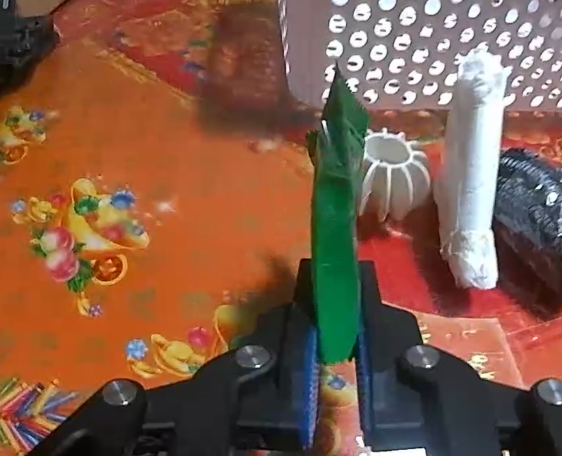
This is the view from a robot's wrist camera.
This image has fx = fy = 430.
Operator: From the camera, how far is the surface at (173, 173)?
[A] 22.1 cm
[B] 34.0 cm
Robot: [A]
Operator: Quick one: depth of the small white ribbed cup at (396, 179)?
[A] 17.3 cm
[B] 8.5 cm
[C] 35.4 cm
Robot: [A]
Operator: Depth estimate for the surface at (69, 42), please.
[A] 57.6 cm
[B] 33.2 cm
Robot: [B]
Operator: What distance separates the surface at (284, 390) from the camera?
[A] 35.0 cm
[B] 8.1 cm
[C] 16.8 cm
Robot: [B]
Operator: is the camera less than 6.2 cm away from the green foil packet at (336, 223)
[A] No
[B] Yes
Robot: [A]
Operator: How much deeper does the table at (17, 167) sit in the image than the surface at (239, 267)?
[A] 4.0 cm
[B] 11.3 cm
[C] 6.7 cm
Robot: [A]
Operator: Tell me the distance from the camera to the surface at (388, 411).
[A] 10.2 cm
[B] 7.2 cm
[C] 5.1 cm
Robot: [B]
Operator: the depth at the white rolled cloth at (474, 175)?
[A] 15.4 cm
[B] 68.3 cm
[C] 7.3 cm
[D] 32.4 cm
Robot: [A]
